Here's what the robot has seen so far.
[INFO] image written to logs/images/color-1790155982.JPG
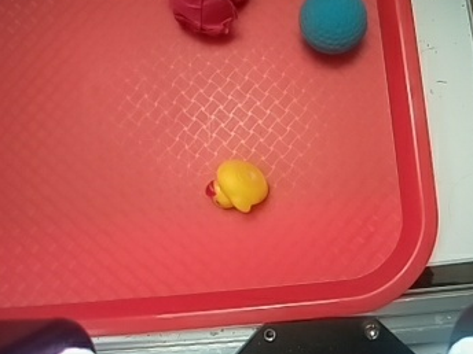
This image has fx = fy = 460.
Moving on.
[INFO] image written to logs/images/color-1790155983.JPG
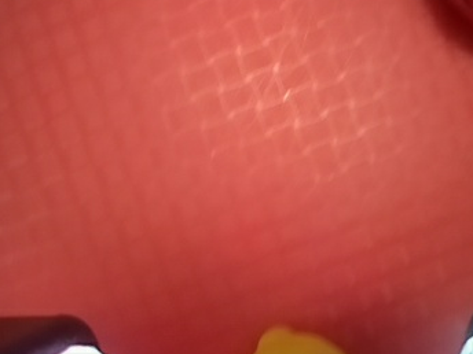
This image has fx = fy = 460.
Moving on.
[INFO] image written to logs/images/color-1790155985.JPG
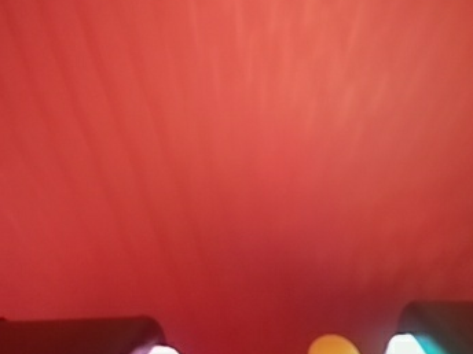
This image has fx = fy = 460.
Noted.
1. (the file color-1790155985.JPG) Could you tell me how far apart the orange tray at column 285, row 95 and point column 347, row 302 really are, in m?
0.056 m
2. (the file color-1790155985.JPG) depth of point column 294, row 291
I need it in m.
0.117 m
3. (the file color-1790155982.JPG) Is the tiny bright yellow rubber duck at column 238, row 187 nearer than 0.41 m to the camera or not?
yes
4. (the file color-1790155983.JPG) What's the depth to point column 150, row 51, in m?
0.142 m
